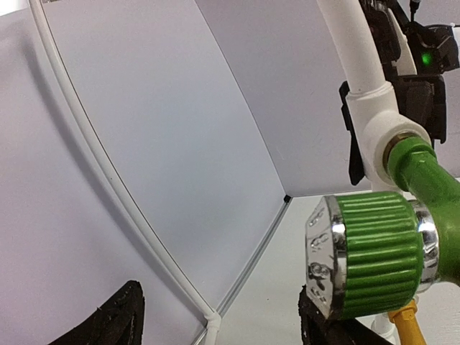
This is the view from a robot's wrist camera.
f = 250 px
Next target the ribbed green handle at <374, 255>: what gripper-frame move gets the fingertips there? Right: 0.040 meters; up: 0.042 meters; back: 0.023 meters
